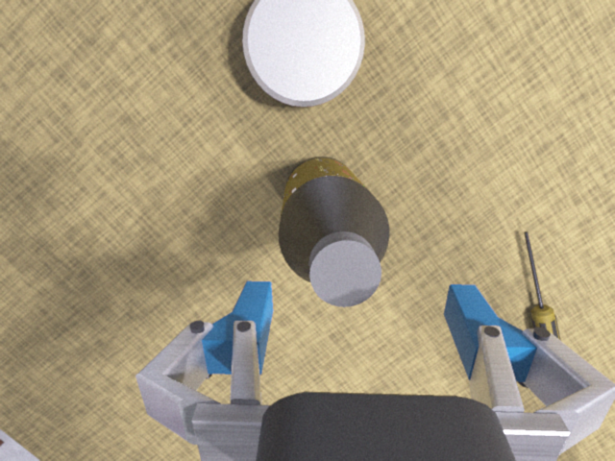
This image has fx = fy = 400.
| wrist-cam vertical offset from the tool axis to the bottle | Up: 0.01 meters. |
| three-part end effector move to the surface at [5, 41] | Left: 0.26 meters, up: 0.08 meters, forward: 0.20 meters. |
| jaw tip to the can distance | 0.20 meters. |
